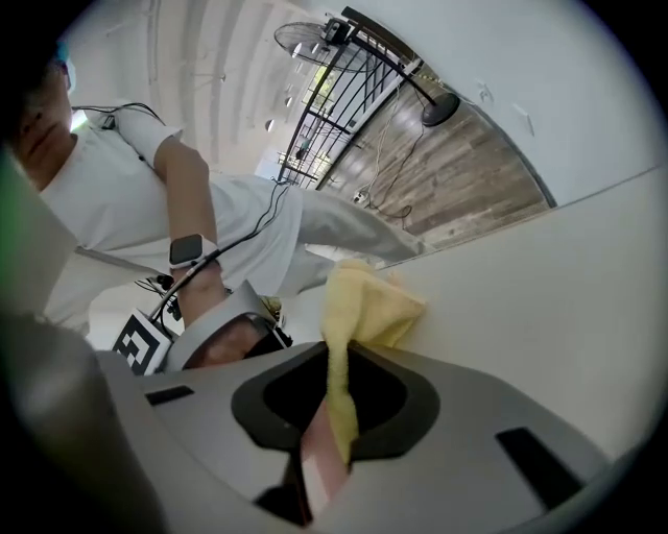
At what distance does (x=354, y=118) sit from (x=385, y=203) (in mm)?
2105

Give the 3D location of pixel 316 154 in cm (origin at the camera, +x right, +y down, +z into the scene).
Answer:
(-42.2, -226.2, 284.7)

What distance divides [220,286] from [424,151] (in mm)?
1630

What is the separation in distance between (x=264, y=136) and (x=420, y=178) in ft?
9.888

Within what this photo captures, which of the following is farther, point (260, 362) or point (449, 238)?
point (449, 238)

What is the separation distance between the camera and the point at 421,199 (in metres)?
1.086

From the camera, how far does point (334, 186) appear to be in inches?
105.84

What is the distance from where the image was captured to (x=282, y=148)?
2.691m

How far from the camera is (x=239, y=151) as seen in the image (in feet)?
8.109

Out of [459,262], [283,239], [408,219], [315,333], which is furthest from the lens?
[408,219]

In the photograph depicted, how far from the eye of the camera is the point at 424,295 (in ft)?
0.385

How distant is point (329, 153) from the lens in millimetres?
2803

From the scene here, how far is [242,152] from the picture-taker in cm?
250.4

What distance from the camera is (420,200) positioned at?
3.584 feet

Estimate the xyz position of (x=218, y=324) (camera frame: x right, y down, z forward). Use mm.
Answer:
(-93, 47, 103)

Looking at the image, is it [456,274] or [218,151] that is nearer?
[456,274]

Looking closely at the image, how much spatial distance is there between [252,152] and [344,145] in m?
1.862

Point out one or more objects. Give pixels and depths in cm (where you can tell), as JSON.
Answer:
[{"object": "wooden floor", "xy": [470, 177], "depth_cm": 74.2}, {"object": "white table", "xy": [543, 271]}]
